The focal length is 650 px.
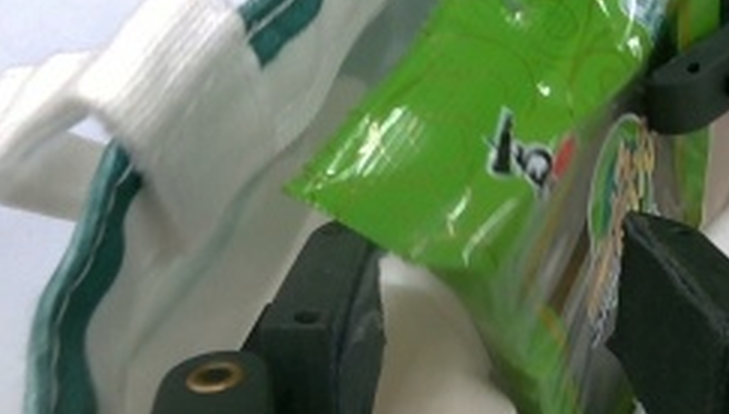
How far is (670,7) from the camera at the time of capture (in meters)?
0.147

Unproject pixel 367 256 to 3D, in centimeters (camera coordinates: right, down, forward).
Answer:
(0.1, 0.7, 9.1)

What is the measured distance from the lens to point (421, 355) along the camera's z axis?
0.506 feet

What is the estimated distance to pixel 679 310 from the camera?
0.077m

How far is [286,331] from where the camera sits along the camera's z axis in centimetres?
7.4

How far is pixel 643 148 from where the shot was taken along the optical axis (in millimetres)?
158

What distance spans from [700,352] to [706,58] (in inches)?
4.03

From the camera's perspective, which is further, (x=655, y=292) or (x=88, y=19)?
(x=88, y=19)

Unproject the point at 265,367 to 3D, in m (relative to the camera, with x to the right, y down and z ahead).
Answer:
(-0.010, 0.017, 0.072)

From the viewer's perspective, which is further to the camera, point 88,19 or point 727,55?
point 88,19

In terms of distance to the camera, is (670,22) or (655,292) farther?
(670,22)

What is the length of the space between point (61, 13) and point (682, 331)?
0.916 ft

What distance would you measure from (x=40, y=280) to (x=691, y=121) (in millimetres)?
199

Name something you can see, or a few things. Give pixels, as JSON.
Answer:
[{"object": "bag", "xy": [175, 91]}, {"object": "packet", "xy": [508, 91]}]

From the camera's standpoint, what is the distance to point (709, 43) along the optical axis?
151 millimetres

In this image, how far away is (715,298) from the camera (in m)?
0.072

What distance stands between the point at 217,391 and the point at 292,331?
0.010 metres

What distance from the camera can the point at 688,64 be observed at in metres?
0.150
